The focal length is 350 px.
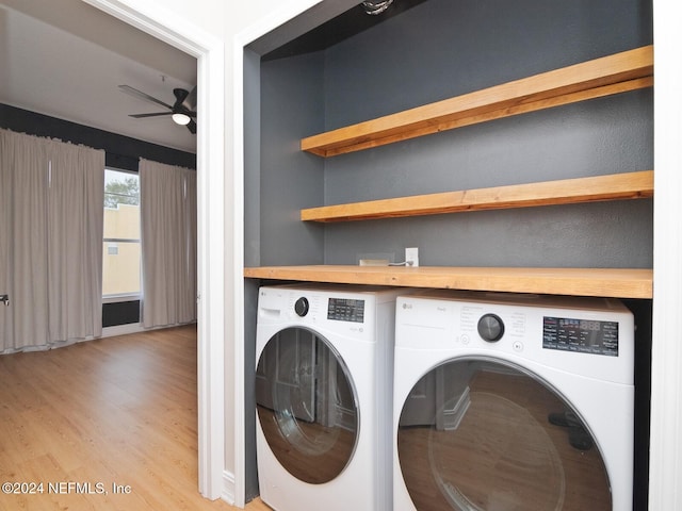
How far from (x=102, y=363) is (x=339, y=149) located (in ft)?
10.7

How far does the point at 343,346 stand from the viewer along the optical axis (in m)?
1.20

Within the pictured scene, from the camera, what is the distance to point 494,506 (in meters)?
0.93

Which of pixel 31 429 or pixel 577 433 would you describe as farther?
pixel 31 429

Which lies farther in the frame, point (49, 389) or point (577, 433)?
point (49, 389)

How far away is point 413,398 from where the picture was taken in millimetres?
1062

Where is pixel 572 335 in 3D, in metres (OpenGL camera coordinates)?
(0.56, -0.19, -0.84)

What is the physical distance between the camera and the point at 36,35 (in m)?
2.48

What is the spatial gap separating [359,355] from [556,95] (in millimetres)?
1219

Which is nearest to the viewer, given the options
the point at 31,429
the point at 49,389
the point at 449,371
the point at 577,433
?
the point at 577,433

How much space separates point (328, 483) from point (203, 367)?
735 mm

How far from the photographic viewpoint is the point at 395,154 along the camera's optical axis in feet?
6.01

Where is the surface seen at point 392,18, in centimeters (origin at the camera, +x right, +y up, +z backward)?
(27, 126, -186)

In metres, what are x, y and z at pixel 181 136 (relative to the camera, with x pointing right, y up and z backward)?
(-2.16, 1.61, -4.75)

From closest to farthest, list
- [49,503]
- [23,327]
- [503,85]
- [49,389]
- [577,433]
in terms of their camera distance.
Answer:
[577,433]
[503,85]
[49,503]
[49,389]
[23,327]

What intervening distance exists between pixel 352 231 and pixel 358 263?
19 cm

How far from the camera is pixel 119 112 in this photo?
390 cm

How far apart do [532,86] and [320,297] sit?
1075 millimetres

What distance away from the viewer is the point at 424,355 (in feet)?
3.42

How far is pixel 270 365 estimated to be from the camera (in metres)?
1.42

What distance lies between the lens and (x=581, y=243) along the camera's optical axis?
135 centimetres

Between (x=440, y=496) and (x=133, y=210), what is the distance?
17.0 ft

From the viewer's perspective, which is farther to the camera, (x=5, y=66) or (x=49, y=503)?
(x=5, y=66)
